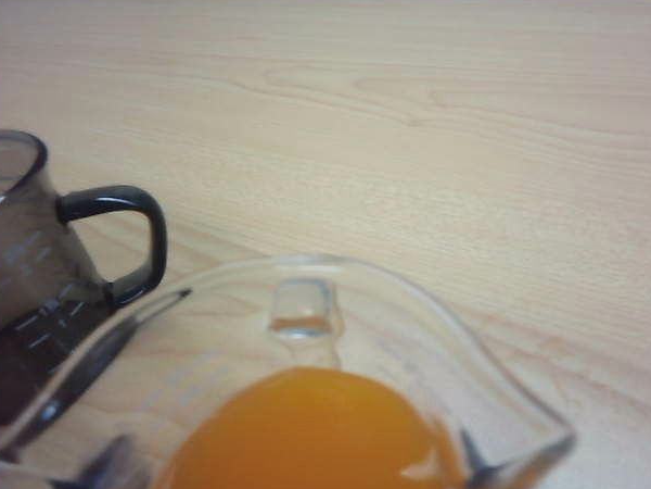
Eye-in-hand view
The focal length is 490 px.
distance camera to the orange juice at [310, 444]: 124 mm.
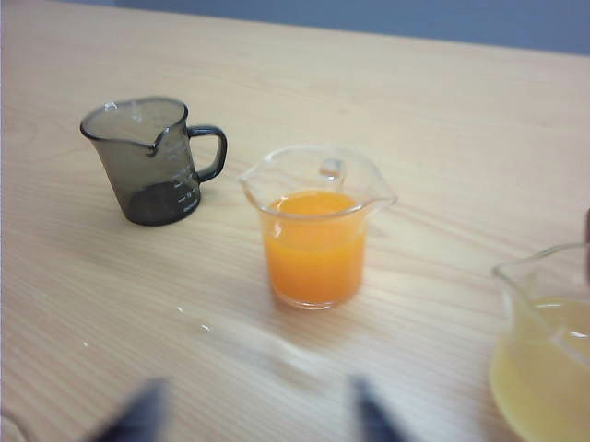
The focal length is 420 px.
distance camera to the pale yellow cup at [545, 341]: 173 mm.
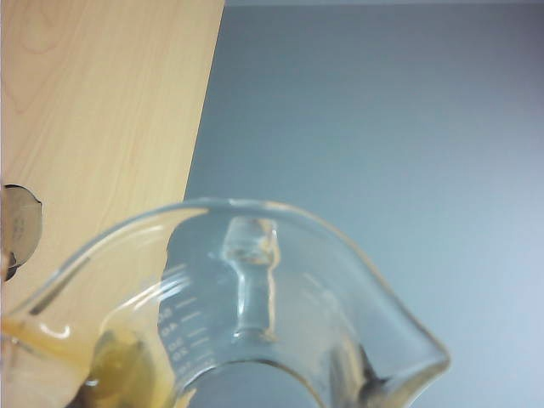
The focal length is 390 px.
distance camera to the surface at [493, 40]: 933 mm.
